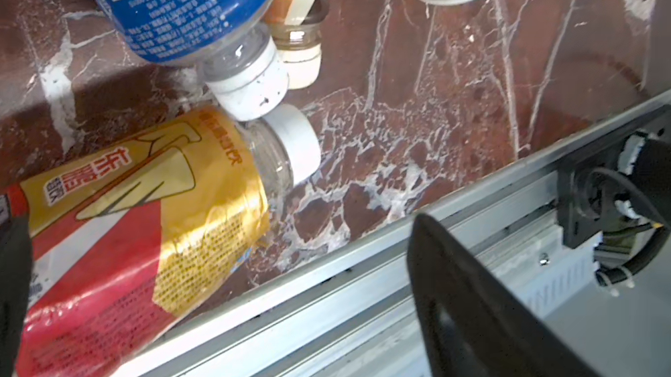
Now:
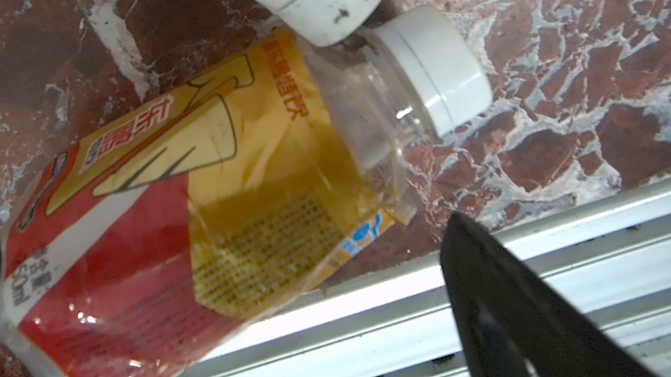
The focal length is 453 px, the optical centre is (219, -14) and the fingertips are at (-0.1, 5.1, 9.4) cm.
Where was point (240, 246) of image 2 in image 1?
[191, 253]
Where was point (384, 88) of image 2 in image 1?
[269, 153]
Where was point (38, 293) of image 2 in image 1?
[32, 301]
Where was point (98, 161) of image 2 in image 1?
[71, 195]
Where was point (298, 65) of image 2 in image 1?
[231, 130]
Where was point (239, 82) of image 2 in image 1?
[190, 138]
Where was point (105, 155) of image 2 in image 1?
[77, 190]
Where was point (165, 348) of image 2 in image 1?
[119, 344]
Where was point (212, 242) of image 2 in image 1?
[174, 250]
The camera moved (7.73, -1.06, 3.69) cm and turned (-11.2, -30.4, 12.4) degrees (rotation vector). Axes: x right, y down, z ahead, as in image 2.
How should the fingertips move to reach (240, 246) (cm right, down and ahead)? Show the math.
Match in image 1: (191, 253)
Lens distortion: small
Without the rotation = (191, 253) rotated by (11.2, 30.4, -12.4) degrees = (493, 145)
Disparity in x = 493 − 240 = 253 px
Pixels from centre = 493 − 219 = 274 px
Depth = (focal length × move right − pixels from centre × move ahead) / disparity = (453 × 7.73 − 274 × 3.69) / 253 = (3501.69 − 1011.06) / 253 = 2490.63 / 253 = 9.8 cm
Right of the camera ≈ 0.5 cm
Down from the camera ≈ 5.3 cm
Offset = (right, down, depth) − fingertips = (0.5, 5.3, 9.8) − (-0.1, 5.1, 9.4) = (0.6, 0.2, 0.4) cm
Between the fingers? yes
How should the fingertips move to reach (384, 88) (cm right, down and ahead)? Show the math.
Match in image 1: (269, 153)
Lens distortion: small
Without the rotation = (269, 153) rotated by (11.2, 30.4, -12.4) degrees = (580, 39)
Disparity in x = 580 − 384 = 196 px
Pixels from centre = 580 − 219 = 361 px
Depth = (focal length × move right − pixels from centre × move ahead) / disparity = (453 × 7.73 − 361 × 3.69) / 196 = (3501.69 − 1332.09) / 196 = 2169.6 / 196 = 11.1 cm
Right of the camera ≈ 4.1 cm
Down from the camera ≈ 2.3 cm
Offset = (right, down, depth) − fingertips = (4.1, 2.3, 11.1) − (-0.1, 5.1, 9.4) = (4.2, -2.8, 1.7) cm
Between the fingers? no
